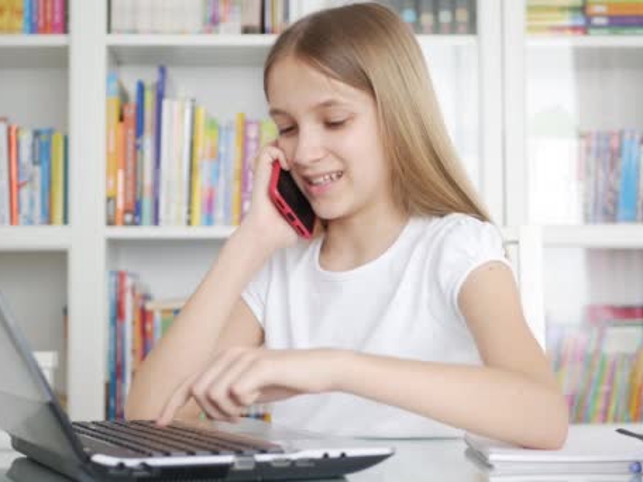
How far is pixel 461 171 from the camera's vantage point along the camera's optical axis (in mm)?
1428

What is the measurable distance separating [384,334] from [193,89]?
1368mm

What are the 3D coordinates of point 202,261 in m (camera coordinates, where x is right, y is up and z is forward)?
(-0.31, -0.05, 2.56)

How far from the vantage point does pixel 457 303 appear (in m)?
1.23

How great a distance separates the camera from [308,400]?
4.45ft

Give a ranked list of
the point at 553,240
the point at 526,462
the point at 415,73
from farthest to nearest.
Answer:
the point at 553,240 > the point at 415,73 > the point at 526,462

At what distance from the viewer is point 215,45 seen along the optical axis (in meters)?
2.35

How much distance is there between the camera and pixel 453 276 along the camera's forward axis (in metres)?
1.27

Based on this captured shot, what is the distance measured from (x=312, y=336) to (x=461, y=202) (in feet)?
0.98

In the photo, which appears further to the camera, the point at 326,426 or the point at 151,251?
the point at 151,251

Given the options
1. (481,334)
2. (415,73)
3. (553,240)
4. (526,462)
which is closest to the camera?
(526,462)

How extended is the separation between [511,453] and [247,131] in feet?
5.55

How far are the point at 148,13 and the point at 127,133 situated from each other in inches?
11.4

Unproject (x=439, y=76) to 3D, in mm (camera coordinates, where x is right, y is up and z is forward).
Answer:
(279, 390, 2329)

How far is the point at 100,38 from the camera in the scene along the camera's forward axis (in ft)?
7.55

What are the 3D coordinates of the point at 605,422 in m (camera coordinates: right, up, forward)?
(0.67, -0.43, 2.31)

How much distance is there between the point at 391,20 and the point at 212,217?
1.04 meters

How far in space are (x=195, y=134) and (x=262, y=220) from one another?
39.0 inches

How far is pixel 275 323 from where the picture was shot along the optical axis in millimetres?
1506

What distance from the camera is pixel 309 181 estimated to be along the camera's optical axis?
139 centimetres

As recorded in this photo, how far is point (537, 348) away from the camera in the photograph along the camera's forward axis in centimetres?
108

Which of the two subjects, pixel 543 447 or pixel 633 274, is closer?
pixel 543 447

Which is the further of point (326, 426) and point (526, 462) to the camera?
point (326, 426)
